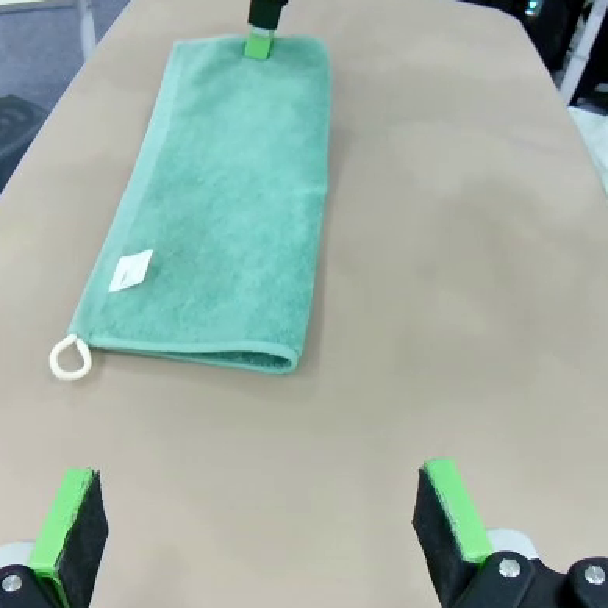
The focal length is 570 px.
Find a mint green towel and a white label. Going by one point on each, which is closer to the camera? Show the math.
Mint green towel: at (224, 196), depth ≈ 46.2 cm
White label: at (130, 272), depth ≈ 42.0 cm
Comparison: 42.0 < 46.2
Closer: white label
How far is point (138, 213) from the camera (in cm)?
45.5
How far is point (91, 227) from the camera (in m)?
0.450
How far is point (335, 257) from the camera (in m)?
0.440
